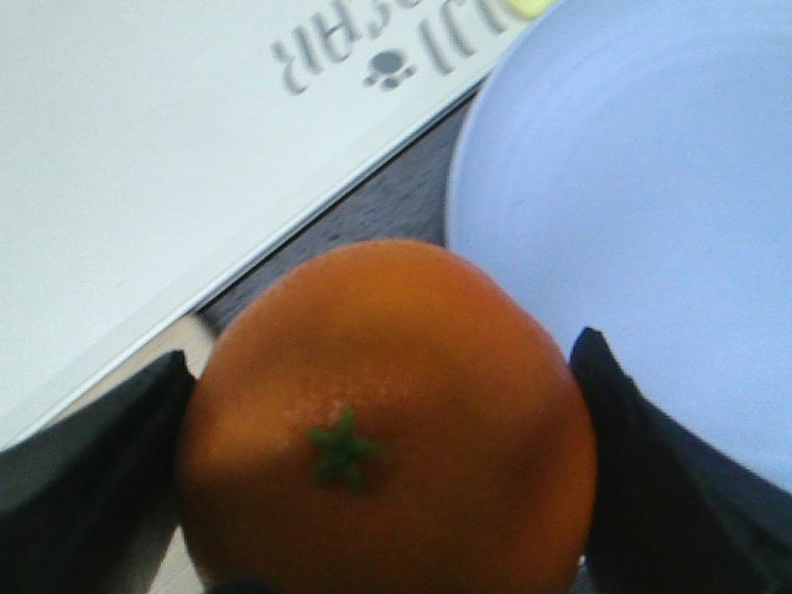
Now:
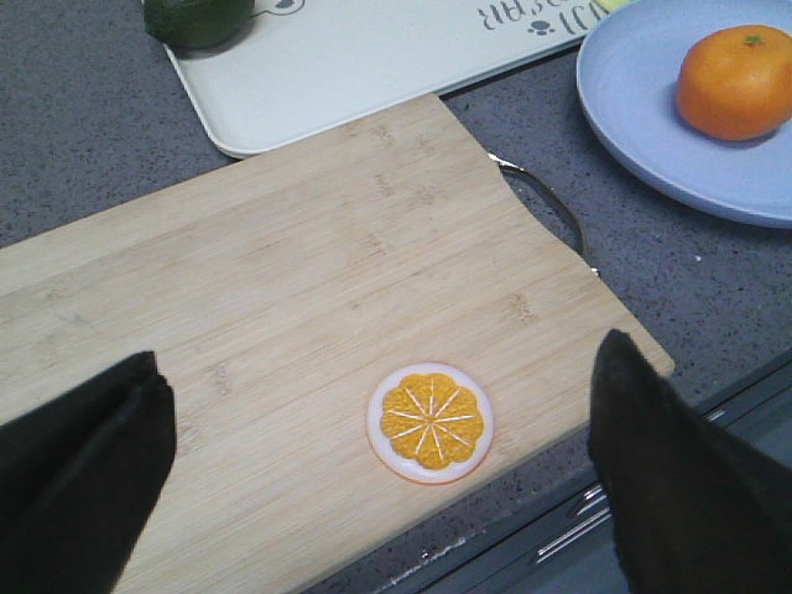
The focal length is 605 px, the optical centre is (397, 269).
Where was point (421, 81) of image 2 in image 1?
[178, 253]
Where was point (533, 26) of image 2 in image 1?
[376, 68]
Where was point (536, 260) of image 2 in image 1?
out of view
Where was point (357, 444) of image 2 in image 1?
out of view
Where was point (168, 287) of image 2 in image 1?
out of view
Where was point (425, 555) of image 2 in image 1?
out of view
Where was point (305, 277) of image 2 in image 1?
out of view
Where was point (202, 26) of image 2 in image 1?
out of view
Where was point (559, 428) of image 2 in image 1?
out of view
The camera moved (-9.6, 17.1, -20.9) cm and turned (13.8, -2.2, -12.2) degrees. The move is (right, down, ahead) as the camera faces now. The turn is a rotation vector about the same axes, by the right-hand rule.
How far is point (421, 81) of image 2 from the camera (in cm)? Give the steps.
Same point in image 1: (178, 253)
Lens distortion: small
With the camera's turn undone = (178, 253) rotated by (-13.8, 2.2, 12.2) degrees = (194, 355)
Shift in y = 355 - 81 = 274 px
Pixels from centre = 355 - 269 = 86 px
Depth = (focal length * move down - pixels from centre * move ahead) / shift = (605 * 17.1 - 86 * (-20.9)) / 274 = (10345.5 - (-1797.4)) / 274 = 12142.9 / 274 = 44.3 cm
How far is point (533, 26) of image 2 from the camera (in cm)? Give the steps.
Same point in image 1: (376, 68)
Lens distortion: small
With the camera's turn undone = (376, 68) rotated by (-13.8, 2.2, 12.2) degrees = (425, 222)
Shift in y = 222 - 26 = 196 px
Pixels from centre = 222 - 269 = -47 px
Depth = (focal length * move down - pixels from centre * move ahead) / shift = (605 * 17.1 - (-47) * (-20.9)) / 196 = (10345.5 - 982.3) / 196 = 9363.2 / 196 = 47.8 cm
